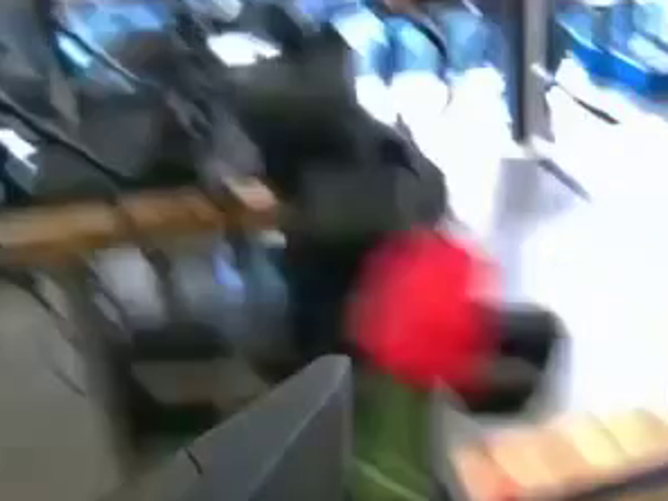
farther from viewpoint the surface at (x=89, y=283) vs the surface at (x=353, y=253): The surface at (x=89, y=283)
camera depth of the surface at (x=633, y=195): 3.35 m
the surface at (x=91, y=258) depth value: 1.50 m
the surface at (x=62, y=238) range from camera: 1.46 m
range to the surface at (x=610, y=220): 3.17 m
